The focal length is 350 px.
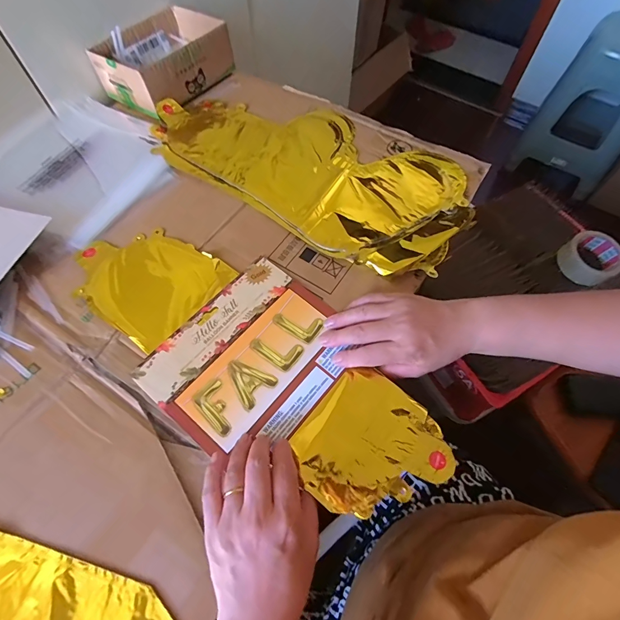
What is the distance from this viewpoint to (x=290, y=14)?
1.18 metres

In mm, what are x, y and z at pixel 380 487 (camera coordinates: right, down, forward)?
(65, 162, 324)

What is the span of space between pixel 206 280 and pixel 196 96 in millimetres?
390

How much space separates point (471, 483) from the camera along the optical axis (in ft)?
1.56

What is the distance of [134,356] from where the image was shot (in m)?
0.37

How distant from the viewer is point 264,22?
4.014 ft

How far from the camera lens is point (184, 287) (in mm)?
399

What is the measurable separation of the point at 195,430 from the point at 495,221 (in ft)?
2.39

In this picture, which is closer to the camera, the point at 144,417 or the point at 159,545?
the point at 159,545

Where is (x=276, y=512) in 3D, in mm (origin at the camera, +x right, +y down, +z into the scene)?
(-25, 149, 260)

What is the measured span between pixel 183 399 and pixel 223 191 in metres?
0.28

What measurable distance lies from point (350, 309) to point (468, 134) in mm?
1861

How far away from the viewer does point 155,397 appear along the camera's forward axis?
34.7cm

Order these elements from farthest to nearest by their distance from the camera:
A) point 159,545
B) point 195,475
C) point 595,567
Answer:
point 195,475 > point 159,545 > point 595,567

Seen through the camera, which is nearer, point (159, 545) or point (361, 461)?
point (159, 545)

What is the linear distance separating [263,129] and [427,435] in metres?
0.48

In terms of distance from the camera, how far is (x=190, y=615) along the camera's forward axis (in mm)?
266

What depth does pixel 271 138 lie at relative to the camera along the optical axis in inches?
20.76

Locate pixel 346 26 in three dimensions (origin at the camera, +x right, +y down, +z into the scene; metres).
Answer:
(0.119, -0.923, 1.151)

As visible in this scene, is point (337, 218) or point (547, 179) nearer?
point (337, 218)

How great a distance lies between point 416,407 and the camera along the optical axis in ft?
1.14

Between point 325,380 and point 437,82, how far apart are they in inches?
98.56

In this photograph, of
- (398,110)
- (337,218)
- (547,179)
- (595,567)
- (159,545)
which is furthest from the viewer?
(398,110)
